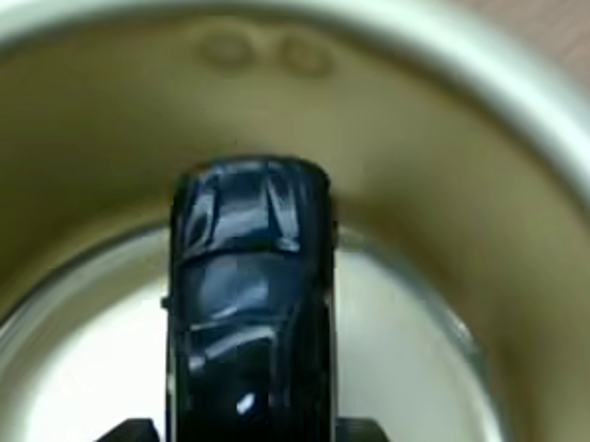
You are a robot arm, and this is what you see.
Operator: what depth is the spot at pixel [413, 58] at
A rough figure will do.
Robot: It's 13 cm away.
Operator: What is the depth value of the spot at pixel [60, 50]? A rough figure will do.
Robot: About 13 cm from the camera.
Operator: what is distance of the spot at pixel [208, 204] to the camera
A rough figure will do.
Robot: Roughly 11 cm.
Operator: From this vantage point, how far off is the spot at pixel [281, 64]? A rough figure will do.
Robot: Estimated at 13 cm.
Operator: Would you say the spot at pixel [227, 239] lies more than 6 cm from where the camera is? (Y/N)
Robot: Y
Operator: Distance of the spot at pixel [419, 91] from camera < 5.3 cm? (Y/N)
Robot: N
